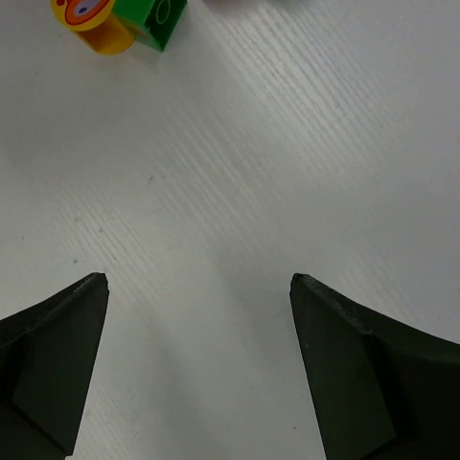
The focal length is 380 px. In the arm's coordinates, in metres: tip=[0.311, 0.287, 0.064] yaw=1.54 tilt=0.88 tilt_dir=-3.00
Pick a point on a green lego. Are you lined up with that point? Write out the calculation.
Green lego: at (152, 19)
Spot straight below the gripper: (221, 266)
Error right in the picture ≈ -0.033 m
Error up in the picture ≈ 0.132 m
Picture right, in the arm's axes = (cos(yaw), sin(yaw)) = (cos(1.54), sin(1.54)) = (0.031, 1.000)
Picture up, in the arm's axes = (-sin(yaw), cos(yaw)) = (-1.000, 0.031)
Move = error right · picture right + error up · picture up = -0.033 · (0.031, 1.000) + 0.132 · (-1.000, 0.031) = (-0.133, -0.029) m
Goal = tip + move = (0.311, 0.287) + (-0.133, -0.029) = (0.178, 0.258) m
Length of the move = √((-0.133)² + (-0.029)²) = 0.136 m
Lined up (within 0.02 m)? 0.136 ≥ 0.02, so no
